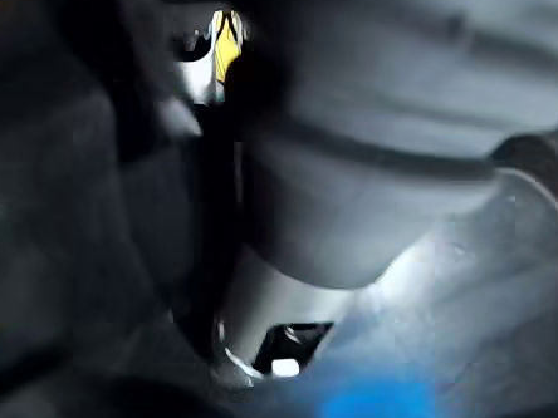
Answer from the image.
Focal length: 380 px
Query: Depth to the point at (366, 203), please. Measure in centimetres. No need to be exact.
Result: 7 centimetres.
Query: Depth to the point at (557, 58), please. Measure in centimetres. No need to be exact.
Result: 7 centimetres.
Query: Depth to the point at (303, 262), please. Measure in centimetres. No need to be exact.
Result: 8 centimetres.
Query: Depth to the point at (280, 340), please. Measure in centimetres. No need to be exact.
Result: 9 centimetres.
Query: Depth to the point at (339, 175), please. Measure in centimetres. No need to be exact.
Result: 7 centimetres.
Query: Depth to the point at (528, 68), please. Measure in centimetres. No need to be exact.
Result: 7 centimetres.
